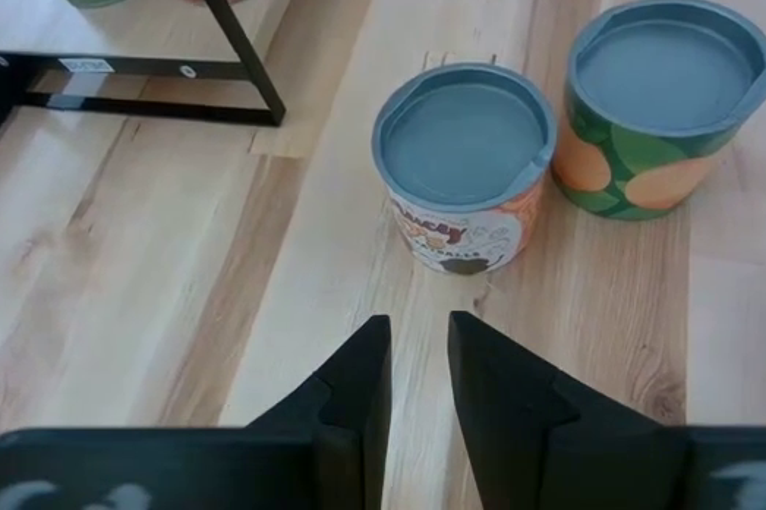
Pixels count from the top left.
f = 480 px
Determine the left-right offset of the green-and-orange can at (662, 100) from the fingertips. Answer in inches. 3.6 in to the right
Please report the distance between the lens and the orange-labelled can at (465, 159). Answer in inches. approximately 6.8 in
If the hand keeps moving straight where it points, how far until the fingertips are level with the green-and-orange can at (662, 100) (inches)? approximately 3.0 in
Exercise: find the lateral displacement from the fingertips to the orange-labelled can at (465, 159). Answer in inches. 0.9 in to the right
